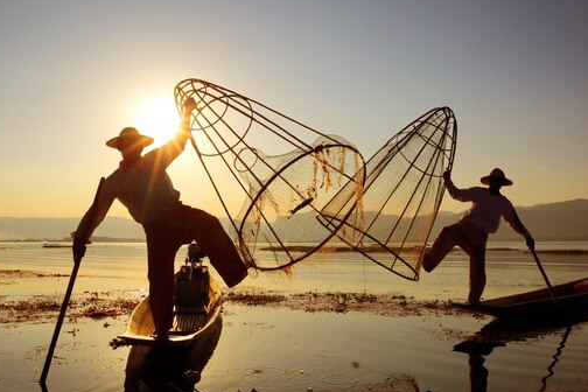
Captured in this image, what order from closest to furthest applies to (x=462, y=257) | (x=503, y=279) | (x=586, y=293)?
(x=586, y=293)
(x=503, y=279)
(x=462, y=257)

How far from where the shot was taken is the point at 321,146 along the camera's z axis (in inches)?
262

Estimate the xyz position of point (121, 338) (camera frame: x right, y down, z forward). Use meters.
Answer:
(-2.35, 1.96, 6.50)

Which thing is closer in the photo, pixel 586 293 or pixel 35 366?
pixel 35 366

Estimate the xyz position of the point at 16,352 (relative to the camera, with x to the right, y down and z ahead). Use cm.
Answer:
(-538, 306, 931)

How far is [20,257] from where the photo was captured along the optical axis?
59175 mm

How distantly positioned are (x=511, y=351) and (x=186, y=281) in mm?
7331

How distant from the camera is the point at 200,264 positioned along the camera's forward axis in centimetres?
1217

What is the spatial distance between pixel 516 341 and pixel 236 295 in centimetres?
1184

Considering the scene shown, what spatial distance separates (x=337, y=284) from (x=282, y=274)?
55.7 ft

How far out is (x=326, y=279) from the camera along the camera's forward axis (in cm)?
2651

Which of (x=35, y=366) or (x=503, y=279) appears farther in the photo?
(x=503, y=279)

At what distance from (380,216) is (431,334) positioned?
10.7ft

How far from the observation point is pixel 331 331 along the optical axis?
1116cm

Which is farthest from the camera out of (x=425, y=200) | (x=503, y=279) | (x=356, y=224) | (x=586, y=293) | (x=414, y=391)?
(x=503, y=279)

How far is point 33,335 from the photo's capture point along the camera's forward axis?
1101 centimetres

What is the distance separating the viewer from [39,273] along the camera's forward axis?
31.0 metres

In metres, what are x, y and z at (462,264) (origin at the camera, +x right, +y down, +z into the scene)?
(14.15, 5.74, 38.84)

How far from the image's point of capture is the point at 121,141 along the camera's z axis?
703 cm

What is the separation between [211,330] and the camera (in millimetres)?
8623

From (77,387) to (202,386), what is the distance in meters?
1.85

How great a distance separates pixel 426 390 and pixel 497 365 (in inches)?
78.7
